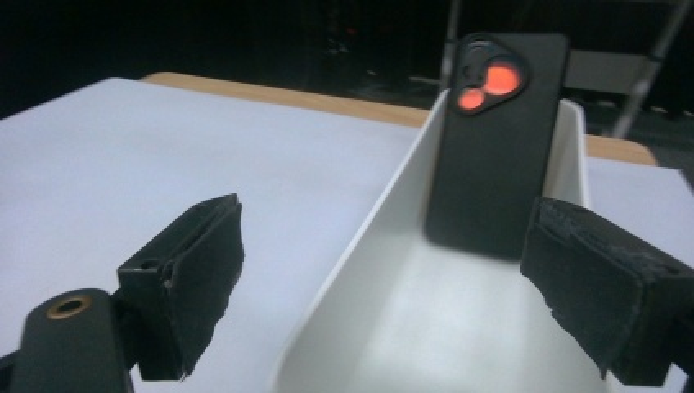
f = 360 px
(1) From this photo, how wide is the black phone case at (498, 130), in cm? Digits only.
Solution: 7.2
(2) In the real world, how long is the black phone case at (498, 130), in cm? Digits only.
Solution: 15.9
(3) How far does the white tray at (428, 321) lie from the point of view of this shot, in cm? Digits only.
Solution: 22.6
